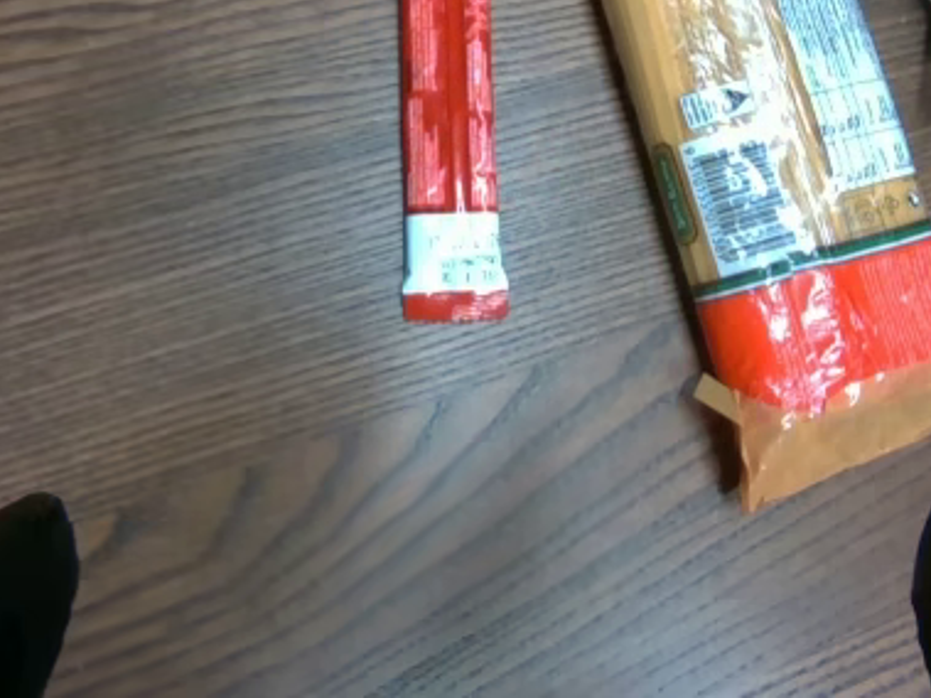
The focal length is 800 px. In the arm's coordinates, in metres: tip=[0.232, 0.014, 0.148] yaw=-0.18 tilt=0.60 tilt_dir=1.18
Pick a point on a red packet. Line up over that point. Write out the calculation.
Red packet: at (458, 283)
Going straight down, the gripper lands at: (407, 428)
Offset right in the picture: about 0.014 m
Offset up in the picture: about 0.045 m
Picture right, in the arm's axes = (cos(yaw), sin(yaw)) = (cos(-0.18), sin(-0.18)) = (0.984, -0.179)
Picture up, in the arm's axes = (-sin(yaw), cos(yaw)) = (0.179, 0.984)
Move = offset right * picture right + offset up * picture up = 0.014 * (0.984, -0.179) + 0.045 * (0.179, 0.984) = (0.022, 0.042) m
Target = tip + move = (0.232, 0.014) + (0.022, 0.042) = (0.254, 0.056) m
Length of the move = sqrt(0.022^2 + 0.042^2) = 0.047 m
Lined up before moving (within 0.02 m)? 0.047 >= 0.02, so no
